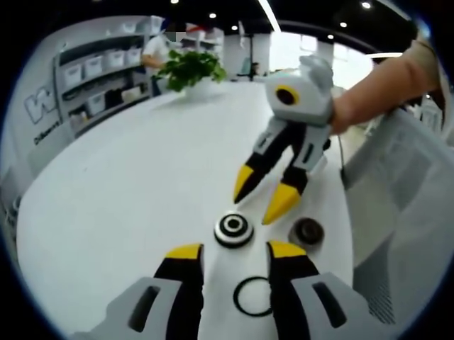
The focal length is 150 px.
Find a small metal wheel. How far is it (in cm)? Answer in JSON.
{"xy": [234, 231], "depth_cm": 14.7}
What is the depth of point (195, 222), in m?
0.179
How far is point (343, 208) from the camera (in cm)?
18.2
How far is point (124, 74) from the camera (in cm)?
152.5
